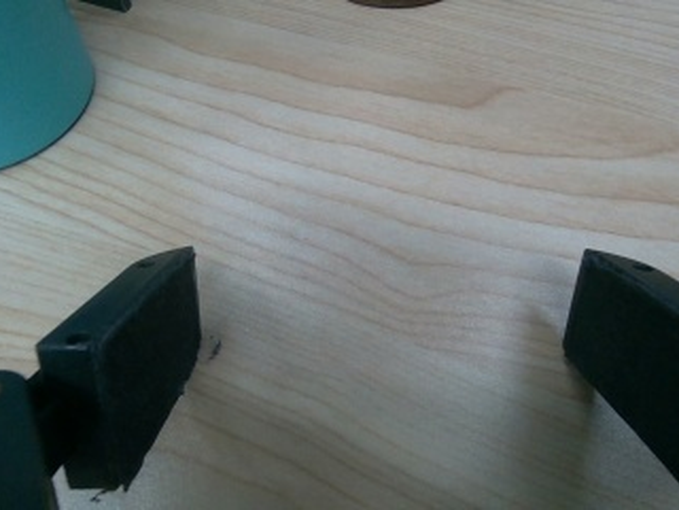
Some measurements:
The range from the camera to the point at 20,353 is 10.1 centimetres.
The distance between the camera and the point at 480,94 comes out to 13.7 centimetres.
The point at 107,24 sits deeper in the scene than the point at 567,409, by 5.7 centimetres.
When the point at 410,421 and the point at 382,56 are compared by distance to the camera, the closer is the point at 410,421.
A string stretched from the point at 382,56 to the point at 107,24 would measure 9.3 centimetres.
